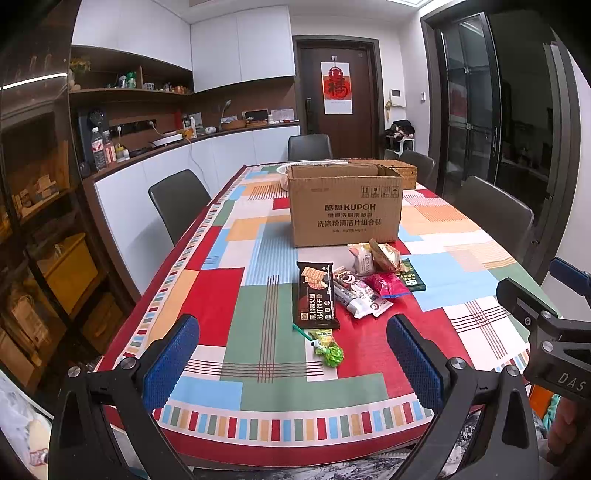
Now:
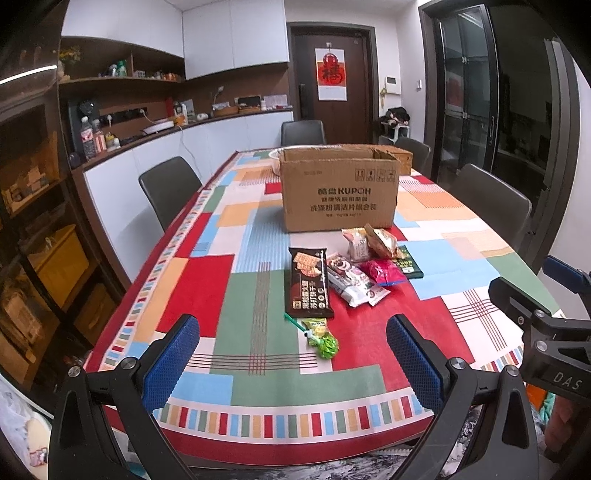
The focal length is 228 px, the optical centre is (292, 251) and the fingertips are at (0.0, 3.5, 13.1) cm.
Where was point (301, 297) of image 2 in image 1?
[309, 309]
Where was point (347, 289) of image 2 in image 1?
[352, 301]
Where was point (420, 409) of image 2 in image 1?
[421, 415]
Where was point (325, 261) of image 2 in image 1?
[331, 275]
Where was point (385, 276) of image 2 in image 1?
[388, 289]
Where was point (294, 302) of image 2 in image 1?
[302, 313]
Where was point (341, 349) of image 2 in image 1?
[346, 358]
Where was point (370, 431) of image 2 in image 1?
[373, 435]
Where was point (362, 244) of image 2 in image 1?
[366, 258]
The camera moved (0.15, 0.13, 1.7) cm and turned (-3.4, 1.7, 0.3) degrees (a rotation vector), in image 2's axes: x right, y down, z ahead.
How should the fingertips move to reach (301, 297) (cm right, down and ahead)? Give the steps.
In image 1: (309, 309)
Lens distortion: small
With the camera's turn undone = (309, 309) rotated by (3.4, -1.7, -0.3) degrees = (302, 295)
Disparity in y = 295 - 297 = -2 px, too small to triangulate
Estimated depth ≈ 30.1 cm
Right of the camera = (x - centre x) * depth / focal length = (301 - 292) * 30.1 / 228 = 1.2 cm
Down from the camera = (y - centre y) * depth / focal length = (297 - 251) * 30.1 / 228 = 6.1 cm
Offset = (right, down, depth) - fingertips = (1.2, 6.1, 30.1) - (0.0, 3.5, 13.1) = (1.2, 2.6, 17.0) cm
Between the fingers? no
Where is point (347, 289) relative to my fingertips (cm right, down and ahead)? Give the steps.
In image 1: (352, 301)
Lens distortion: small
With the camera's turn undone = (352, 301) rotated by (3.4, -1.7, -0.3) degrees = (344, 286)
Disparity in x = 344 - 347 = -3 px, too small to triangulate
Estimated depth ≈ 31.0 cm
Right of the camera ≈ 7.7 cm
Down from the camera ≈ 5.3 cm
Offset = (right, down, depth) - fingertips = (7.7, 5.3, 31.0) - (0.0, 3.5, 13.1) = (7.7, 1.8, 17.9) cm
Between the fingers? no
